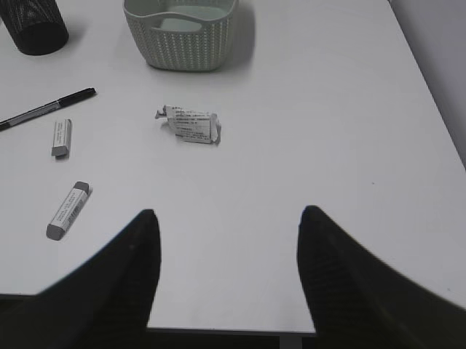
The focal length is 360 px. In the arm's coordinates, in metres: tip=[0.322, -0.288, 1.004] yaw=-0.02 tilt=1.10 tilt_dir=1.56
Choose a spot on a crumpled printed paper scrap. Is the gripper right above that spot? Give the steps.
Crumpled printed paper scrap: pixel (188, 124)
Where the gripper would land: below the picture
Error right in the picture ≈ -0.049 m
Error up in the picture ≈ 0.244 m
Picture right, in the arm's axes = (cos(yaw), sin(yaw)) = (cos(-0.02), sin(-0.02)) = (1.000, -0.020)
Picture up, in the arm's axes = (-sin(yaw), cos(yaw)) = (0.020, 1.000)
Move = error right · picture right + error up · picture up = -0.049 · (1.000, -0.020) + 0.244 · (0.020, 1.000) = (-0.044, 0.245) m
Target = tip + move = (0.322, -0.288) + (-0.044, 0.245) = (0.278, -0.043) m
Length of the move = √((-0.044)² + 0.245²) = 0.249 m
Lined up (within 0.02 m)? 0.249 ≥ 0.02, so no
